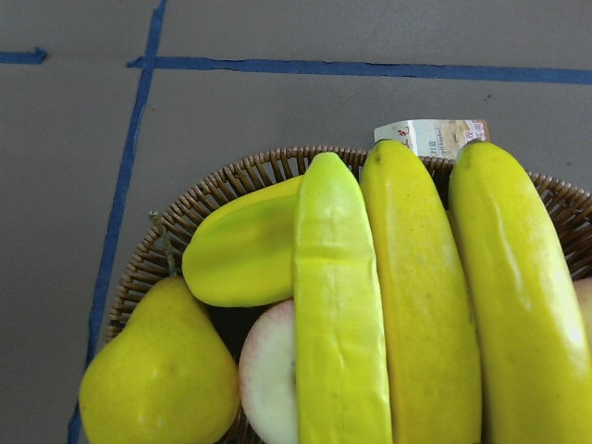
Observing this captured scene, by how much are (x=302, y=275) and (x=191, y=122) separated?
7.30 inches

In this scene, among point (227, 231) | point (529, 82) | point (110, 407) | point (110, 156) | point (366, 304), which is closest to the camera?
point (366, 304)

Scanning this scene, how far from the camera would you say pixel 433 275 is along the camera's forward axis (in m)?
0.173

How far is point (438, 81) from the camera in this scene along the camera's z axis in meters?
0.289

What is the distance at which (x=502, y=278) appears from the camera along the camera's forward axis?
16.8cm

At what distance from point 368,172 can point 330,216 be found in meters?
0.041

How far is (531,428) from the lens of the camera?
15.3cm

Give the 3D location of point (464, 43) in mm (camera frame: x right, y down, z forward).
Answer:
(115, -121, 292)

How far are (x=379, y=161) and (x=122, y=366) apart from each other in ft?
0.486

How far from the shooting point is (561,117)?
27.4 cm

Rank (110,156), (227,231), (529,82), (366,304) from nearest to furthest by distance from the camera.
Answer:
(366,304) → (227,231) → (529,82) → (110,156)

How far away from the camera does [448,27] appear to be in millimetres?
296

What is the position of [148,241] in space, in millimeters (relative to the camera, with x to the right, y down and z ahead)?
(-86, 12, 246)

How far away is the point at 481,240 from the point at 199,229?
0.138 m

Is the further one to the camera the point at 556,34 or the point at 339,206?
the point at 556,34

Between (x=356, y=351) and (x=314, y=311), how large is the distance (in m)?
0.021

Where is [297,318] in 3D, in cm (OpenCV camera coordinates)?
(0.0, 3.7, 16.3)

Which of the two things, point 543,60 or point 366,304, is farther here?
point 543,60

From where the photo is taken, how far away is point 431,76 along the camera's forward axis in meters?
0.290

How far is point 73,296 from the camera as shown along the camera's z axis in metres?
0.292

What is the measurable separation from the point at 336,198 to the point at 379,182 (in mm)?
29

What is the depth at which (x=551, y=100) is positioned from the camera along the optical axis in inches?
10.90
